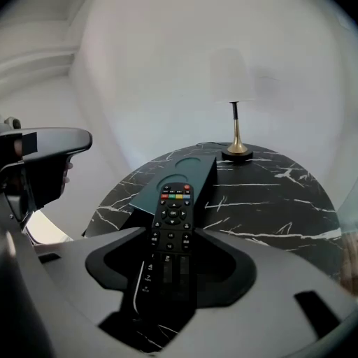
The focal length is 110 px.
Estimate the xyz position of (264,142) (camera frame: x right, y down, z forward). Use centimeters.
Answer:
(44.4, -18.7, 45.2)

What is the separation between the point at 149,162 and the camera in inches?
23.37

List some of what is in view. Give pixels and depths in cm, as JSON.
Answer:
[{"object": "lamp", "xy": [236, 149], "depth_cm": 38.5}, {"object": "slim black plastic remote control", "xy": [172, 210], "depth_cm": 11.5}]

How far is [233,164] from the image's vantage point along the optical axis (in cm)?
36.7

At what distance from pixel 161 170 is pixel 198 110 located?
1.362ft

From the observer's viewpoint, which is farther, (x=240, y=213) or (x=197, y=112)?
(x=197, y=112)

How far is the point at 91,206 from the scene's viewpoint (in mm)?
1121

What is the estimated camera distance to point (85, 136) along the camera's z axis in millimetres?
84

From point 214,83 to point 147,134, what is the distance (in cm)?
57.3

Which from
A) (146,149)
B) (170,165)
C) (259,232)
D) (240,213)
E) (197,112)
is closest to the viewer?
(259,232)

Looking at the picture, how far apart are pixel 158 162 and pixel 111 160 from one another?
40.38 inches

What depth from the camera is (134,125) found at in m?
0.72

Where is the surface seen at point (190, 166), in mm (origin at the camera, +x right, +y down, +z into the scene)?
(31, -35, 298)

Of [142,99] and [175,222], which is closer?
[175,222]

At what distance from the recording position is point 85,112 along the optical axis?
858 millimetres

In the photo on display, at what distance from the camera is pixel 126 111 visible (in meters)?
0.67

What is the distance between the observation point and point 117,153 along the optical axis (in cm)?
105.5

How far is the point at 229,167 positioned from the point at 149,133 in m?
0.60
